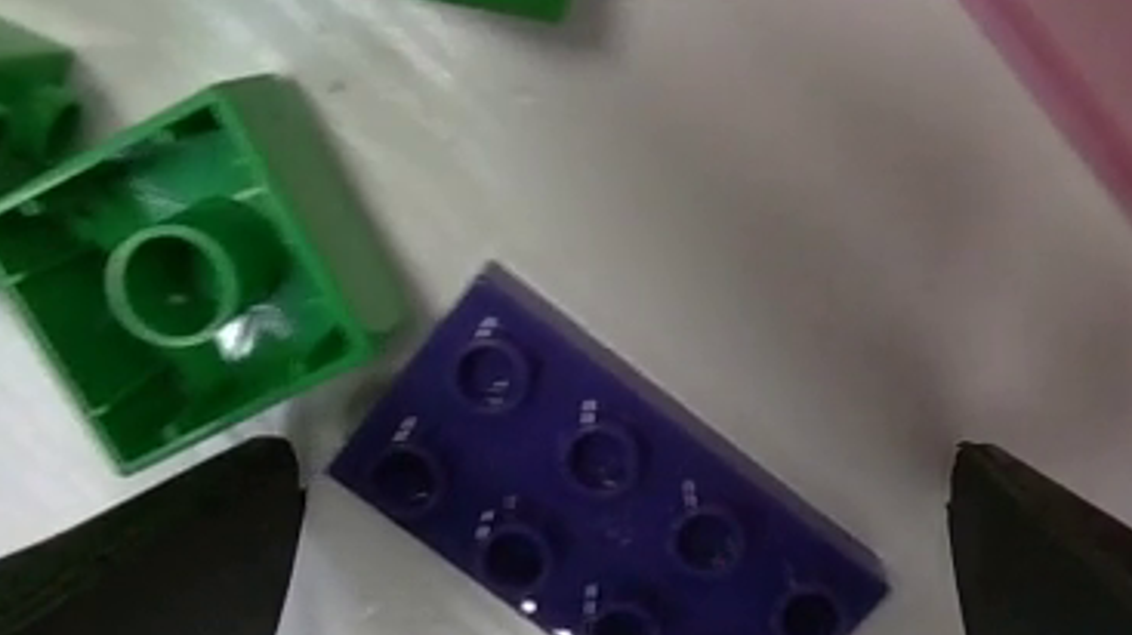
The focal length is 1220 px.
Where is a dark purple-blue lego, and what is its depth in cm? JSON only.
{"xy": [609, 547], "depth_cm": 14.6}
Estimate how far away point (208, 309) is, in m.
0.129
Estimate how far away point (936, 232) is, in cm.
14.4
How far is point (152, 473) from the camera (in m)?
0.152
